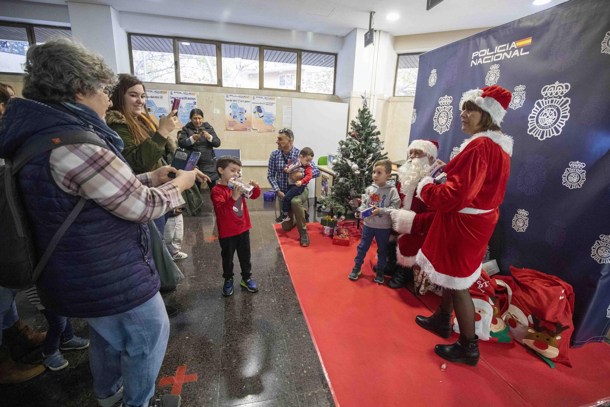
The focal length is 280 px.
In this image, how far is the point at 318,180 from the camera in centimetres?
585

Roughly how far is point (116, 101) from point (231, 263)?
5.22 ft

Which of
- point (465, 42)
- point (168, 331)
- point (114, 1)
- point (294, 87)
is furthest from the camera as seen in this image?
point (294, 87)

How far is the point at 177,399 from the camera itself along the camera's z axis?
1.59m

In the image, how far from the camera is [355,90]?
6.52 metres

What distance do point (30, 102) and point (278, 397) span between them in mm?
1860

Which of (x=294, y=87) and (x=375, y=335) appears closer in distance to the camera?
(x=375, y=335)

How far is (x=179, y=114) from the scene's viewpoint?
6.32 m

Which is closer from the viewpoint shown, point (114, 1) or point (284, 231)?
point (284, 231)

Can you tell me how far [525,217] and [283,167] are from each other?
9.49ft

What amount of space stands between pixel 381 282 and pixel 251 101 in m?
5.49

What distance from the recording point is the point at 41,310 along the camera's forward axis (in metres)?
2.03

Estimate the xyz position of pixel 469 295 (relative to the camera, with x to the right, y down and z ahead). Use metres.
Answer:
(1.17, 0.65, 1.95)

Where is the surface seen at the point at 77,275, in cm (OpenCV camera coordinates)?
(-84, 27, 102)

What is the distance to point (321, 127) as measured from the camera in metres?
6.83

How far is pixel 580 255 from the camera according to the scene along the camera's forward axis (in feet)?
6.67

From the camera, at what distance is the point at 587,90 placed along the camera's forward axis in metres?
1.94

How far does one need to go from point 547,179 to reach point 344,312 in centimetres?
198

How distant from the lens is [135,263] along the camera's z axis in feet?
3.72

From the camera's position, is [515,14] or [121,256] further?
[515,14]

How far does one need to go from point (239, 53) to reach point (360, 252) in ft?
19.5

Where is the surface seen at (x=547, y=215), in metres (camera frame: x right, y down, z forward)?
(1.93, 0.09, 2.20)

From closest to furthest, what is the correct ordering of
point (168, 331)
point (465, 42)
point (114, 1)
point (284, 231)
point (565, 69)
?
point (168, 331) < point (565, 69) < point (465, 42) < point (284, 231) < point (114, 1)
